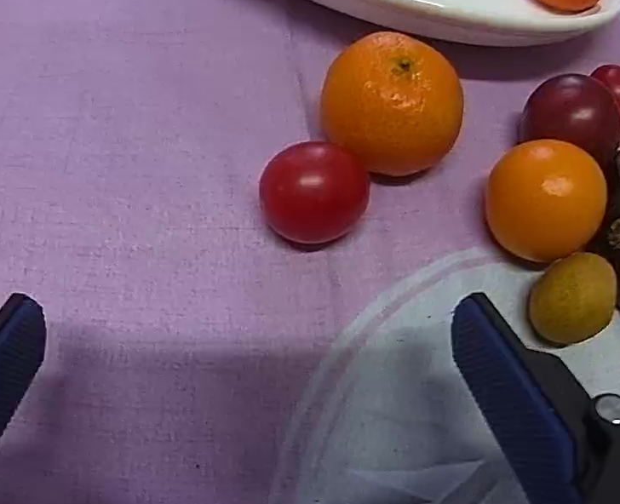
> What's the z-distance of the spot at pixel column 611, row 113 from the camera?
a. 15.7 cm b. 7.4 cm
a
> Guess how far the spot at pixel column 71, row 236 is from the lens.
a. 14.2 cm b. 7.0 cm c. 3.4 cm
a
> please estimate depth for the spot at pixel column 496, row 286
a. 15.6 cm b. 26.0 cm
a
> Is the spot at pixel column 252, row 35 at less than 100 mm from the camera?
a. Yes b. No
b
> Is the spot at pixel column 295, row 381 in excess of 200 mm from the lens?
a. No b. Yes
a
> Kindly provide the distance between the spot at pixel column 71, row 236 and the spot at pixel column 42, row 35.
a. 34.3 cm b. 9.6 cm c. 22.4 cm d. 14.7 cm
b
